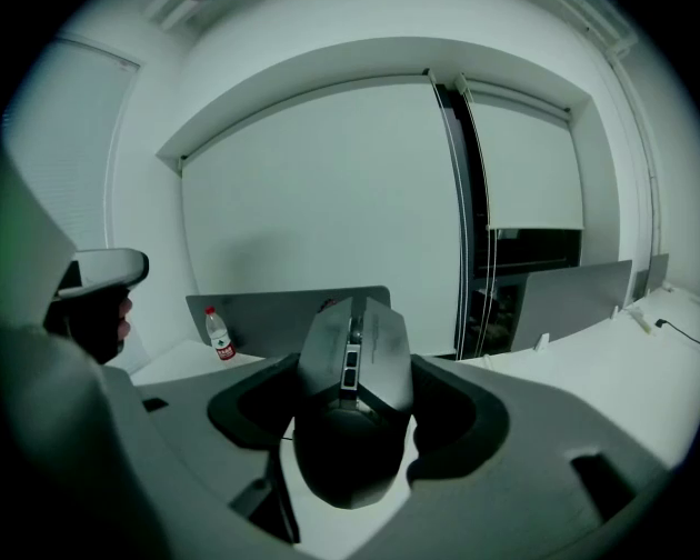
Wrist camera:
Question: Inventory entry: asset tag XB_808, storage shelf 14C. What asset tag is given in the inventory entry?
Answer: XB_808

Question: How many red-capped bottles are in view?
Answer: one

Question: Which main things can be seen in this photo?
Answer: mouse, gripper, bottle, desk, divider panels, window blinds

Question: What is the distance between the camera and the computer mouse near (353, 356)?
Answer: 10.1 centimeters

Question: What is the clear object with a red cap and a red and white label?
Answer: a plastic bottle

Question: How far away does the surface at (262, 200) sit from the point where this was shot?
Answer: 55.2 centimeters

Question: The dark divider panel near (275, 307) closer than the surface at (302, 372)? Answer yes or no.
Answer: no

